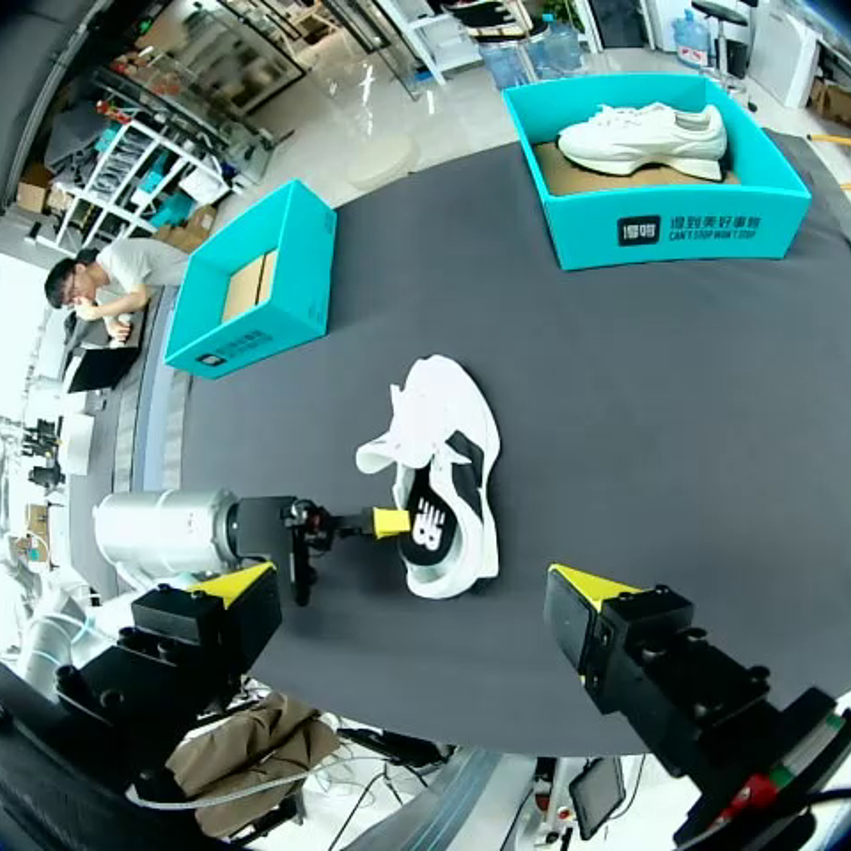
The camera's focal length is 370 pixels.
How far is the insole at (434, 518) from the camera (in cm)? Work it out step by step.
Physical size ~ 5.3 cm
Opposite edges: (410, 513), (457, 523)
Size in pixels = sqrt((457 - 410)**2 + (523 - 513)**2) = 48 px
Distance = focal length * physical size / size in pixels = 370 * 5.3 / 48 = 40.9 cm
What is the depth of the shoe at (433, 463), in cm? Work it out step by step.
Physical size ~ 23.7 cm
Opposite edges: (402, 389), (482, 576)
Size in pixels = sqrt((482 - 402)**2 + (576 - 389)**2) = 203 px
Distance = focal length * physical size / size in pixels = 370 * 23.7 / 203 = 43.2 cm
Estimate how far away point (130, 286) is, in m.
1.194
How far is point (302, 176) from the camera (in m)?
2.198
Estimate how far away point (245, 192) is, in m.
2.608
